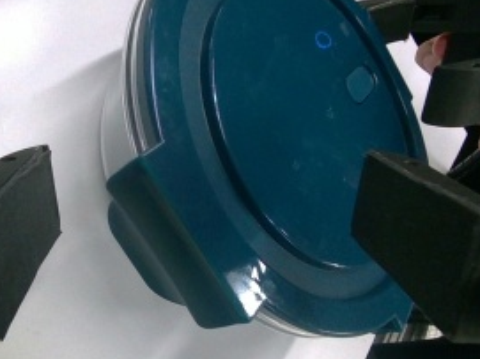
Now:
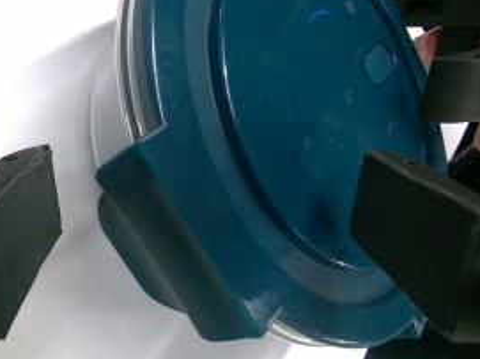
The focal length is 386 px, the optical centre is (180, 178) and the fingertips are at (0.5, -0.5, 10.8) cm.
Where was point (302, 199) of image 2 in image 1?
[287, 206]
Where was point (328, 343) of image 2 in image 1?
[315, 332]
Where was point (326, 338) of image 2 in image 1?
[312, 327]
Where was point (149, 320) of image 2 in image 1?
[157, 319]
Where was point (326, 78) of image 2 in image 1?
[309, 102]
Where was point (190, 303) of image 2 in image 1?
[187, 295]
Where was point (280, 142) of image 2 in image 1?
[266, 157]
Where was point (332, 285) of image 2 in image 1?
[316, 281]
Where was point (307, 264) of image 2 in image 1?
[292, 262]
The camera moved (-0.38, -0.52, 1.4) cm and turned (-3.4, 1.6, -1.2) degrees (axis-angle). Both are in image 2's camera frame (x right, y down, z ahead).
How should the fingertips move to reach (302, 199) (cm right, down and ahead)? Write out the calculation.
Same point in image 1: (287, 206)
Lens distortion: small
Without the rotation = (287, 206) rotated by (3.4, -1.6, 1.2) degrees = (275, 185)
Disparity in x = 275 − 302 = -27 px
Pixels from centre = 275 − 180 = 95 px
Depth = (focal length × move right − pixels from centre × move ahead) / disparity = (386 × (-0.38) − 95 × 1.4) / (-27) = (-146.68 − 133) / (-27) = -279.68 / (-27) = 10.4 cm
Right of the camera = (x − centre x) × depth / focal length = (302 − 180) × 10.4 / 386 = 3.3 cm
Down from the camera = (y − centre y) × depth / focal length = (199 − 178) × 10.4 / 386 = 0.6 cm
Offset = (right, down, depth) − fingertips = (3.3, 0.6, 10.4) − (0.5, -0.5, 10.8) = (2.8, 1.1, -0.4) cm
Would the fingertips close on that exact spot? maybe
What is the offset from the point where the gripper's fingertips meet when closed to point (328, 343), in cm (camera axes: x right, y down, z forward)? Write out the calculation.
Same point in image 1: (315, 332)
Lens distortion: small
Without the rotation = (315, 332) rotated by (3.4, -1.6, 1.2) degrees = (297, 307)
Disparity in y = 307 − 343 = -36 px
Pixels from centre = 307 − 178 = 129 px
Depth = (focal length × move down − pixels from centre × move ahead) / disparity = (386 × (-0.52) − 129 × 1.4) / (-36) = (-200.72 − 180.6) / (-36) = -381.32 / (-36) = 10.6 cm
Right of the camera = (x − centre x) × depth / focal length = (328 − 180) × 10.6 / 386 = 4.1 cm
Down from the camera = (y − centre y) × depth / focal length = (343 − 178) × 10.6 / 386 = 4.5 cm
Offset = (right, down, depth) − fingertips = (4.1, 4.5, 10.6) − (0.5, -0.5, 10.8) = (3.6, 5.0, -0.2) cm
Would the fingertips close on that exact spot? no
